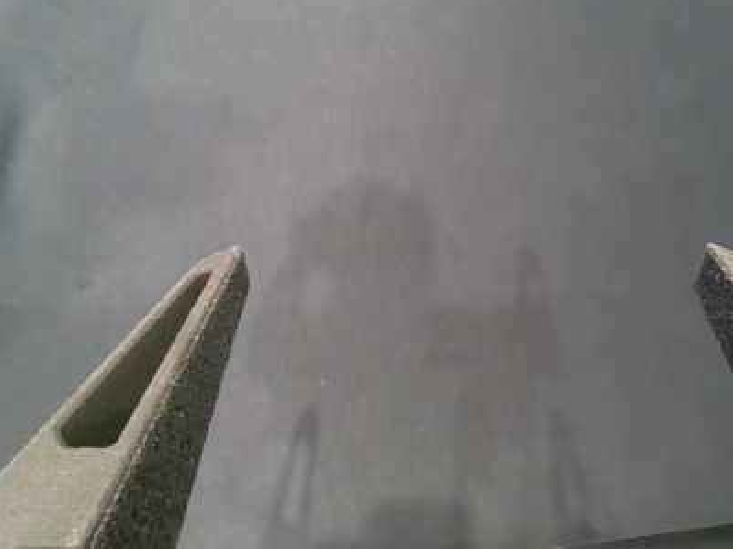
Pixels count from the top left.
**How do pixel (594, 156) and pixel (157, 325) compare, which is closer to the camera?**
pixel (157, 325)

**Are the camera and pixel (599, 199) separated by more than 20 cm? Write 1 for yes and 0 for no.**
1

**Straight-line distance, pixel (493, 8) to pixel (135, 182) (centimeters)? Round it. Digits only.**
20

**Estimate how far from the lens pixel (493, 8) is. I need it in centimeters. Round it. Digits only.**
31

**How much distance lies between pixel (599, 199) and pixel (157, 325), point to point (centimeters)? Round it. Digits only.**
23

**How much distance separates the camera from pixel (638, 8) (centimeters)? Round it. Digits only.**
31

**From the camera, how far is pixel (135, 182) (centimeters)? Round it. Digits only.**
28

